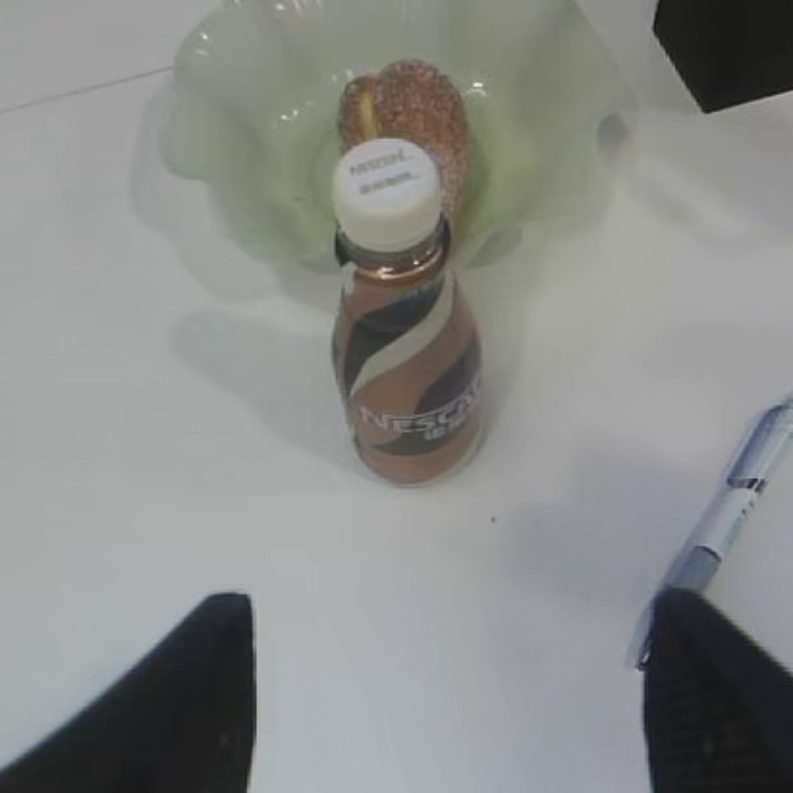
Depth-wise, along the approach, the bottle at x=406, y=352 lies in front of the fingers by 20.6 cm.
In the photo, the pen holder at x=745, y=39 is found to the right of the gripper.
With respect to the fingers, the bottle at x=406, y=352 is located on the left.
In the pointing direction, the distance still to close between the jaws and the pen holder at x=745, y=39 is 39.9 cm.
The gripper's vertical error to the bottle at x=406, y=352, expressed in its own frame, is 2.4 cm down.
